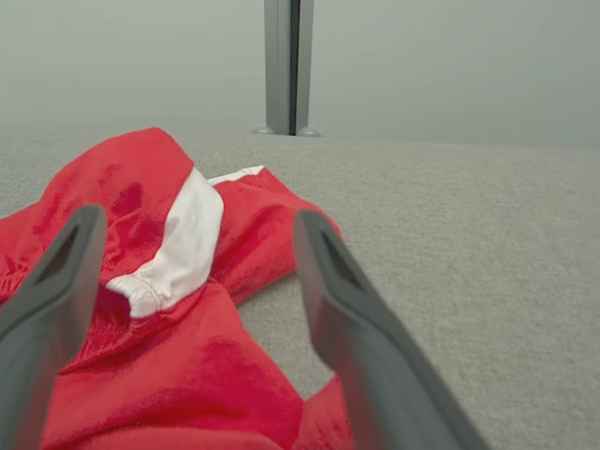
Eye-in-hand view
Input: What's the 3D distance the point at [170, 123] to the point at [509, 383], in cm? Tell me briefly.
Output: Best guess: 64.1 cm.
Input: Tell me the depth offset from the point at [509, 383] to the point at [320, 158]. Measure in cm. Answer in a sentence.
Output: The gap is 17.2 cm.
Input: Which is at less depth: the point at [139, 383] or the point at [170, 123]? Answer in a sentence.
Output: That's the point at [139, 383].
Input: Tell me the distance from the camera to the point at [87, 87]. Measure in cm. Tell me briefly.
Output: 72.6 cm, roughly.
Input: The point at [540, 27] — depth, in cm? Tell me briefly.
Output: Close to 62.6 cm.
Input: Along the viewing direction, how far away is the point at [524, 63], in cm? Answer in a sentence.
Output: That's 65.2 cm.
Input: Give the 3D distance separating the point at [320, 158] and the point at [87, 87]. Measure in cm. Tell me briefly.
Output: About 51.6 cm.
